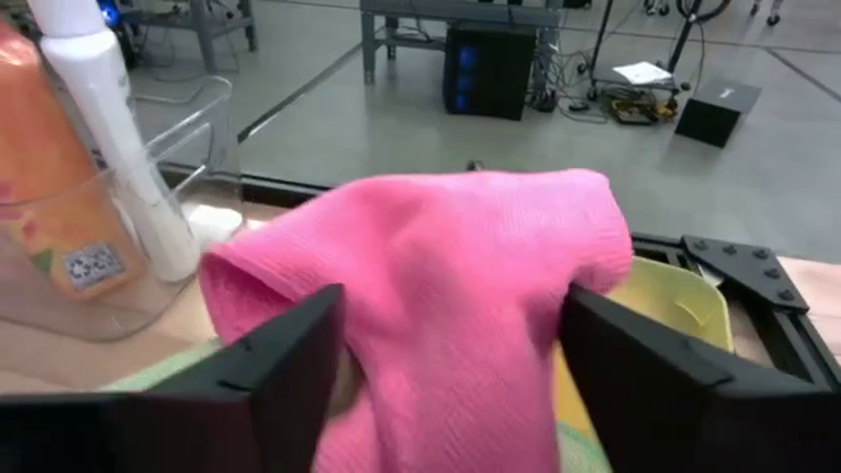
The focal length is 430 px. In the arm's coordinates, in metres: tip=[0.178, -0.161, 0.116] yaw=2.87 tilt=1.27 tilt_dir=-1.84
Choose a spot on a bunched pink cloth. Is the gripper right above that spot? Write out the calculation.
Bunched pink cloth: pixel (434, 275)
Going straight down, the gripper lands at: (459, 304)
Offset right in the image ~ -0.007 m
Offset up in the image ~ 0.000 m
Image right, in the arm's axes = (cos(yaw), sin(yaw)) = (cos(2.87), sin(2.87)) = (-0.963, 0.268)
Image up, in the arm's axes = (-sin(yaw), cos(yaw)) = (-0.268, -0.963)
Move = offset right * image right + offset up * image up = -0.007 * (-0.963, 0.268) + 0.000 * (-0.268, -0.963) = (0.007, -0.002) m
Target = tip + move = (0.178, -0.161) + (0.007, -0.002) = (0.185, -0.163) m
Distance to move = sqrt(0.007**2 + (-0.002)**2) = 0.007 m
Lined up (within 0.02 m)? 0.007 < 0.02, so yes
